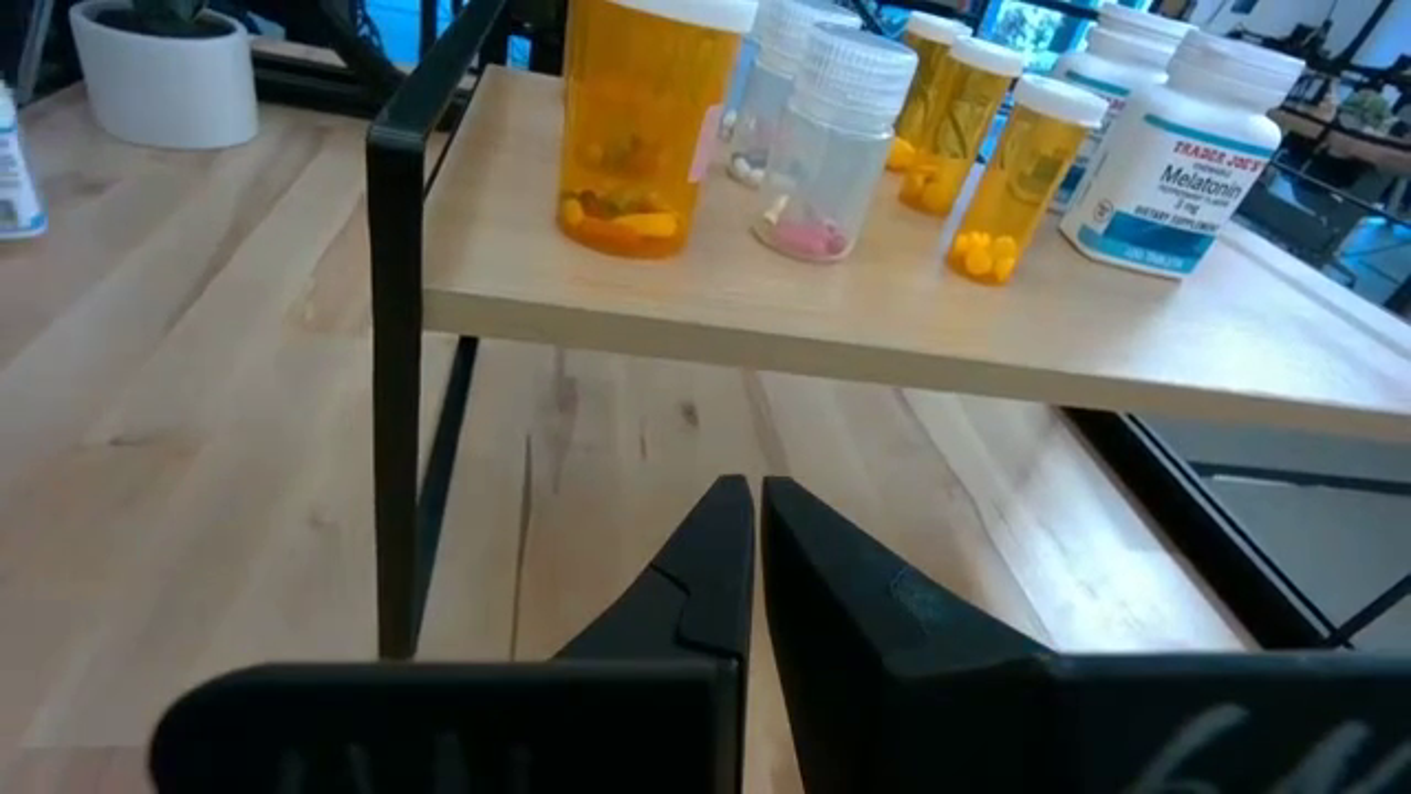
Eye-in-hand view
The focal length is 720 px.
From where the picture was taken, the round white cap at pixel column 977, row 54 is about 248 millimeters away.
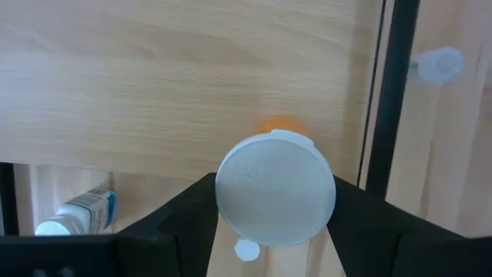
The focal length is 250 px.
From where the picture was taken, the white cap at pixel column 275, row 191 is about 92 millimeters away.
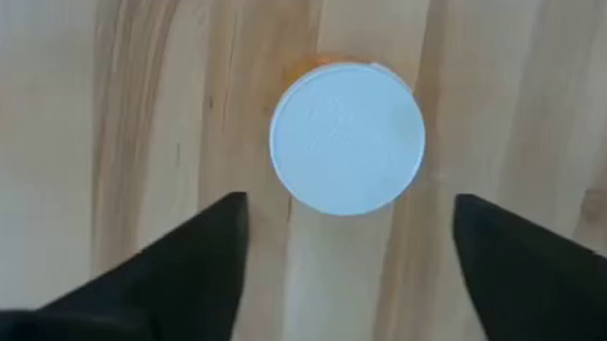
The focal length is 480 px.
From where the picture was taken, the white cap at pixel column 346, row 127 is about 136 millimeters away.
